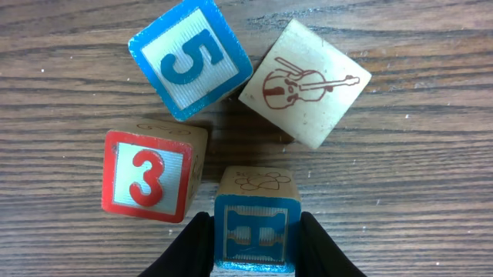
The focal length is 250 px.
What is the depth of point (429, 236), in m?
0.119
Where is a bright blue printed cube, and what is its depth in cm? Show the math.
Location: (187, 52)
Opposite edges: (163, 15), (220, 98)
Span in the image = √((220 - 163)² + (98 - 15)²) = 101 px
True span ≈ 3.0 cm
Distance = focal length · true span / span in the image = 250 · 3.0 / 101 = 7.4 cm
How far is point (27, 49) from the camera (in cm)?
10.6
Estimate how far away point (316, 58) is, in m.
0.075
